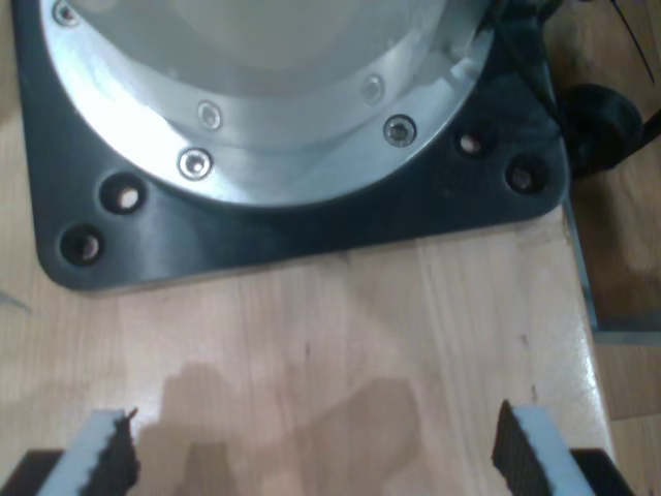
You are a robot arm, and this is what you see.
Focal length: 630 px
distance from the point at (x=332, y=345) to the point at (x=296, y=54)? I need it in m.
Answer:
0.081
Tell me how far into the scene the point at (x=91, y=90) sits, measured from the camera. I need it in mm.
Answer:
164
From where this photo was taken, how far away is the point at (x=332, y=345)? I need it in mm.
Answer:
173
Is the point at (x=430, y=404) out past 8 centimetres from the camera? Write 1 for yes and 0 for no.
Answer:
1
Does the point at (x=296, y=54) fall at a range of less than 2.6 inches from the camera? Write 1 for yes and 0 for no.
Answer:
0
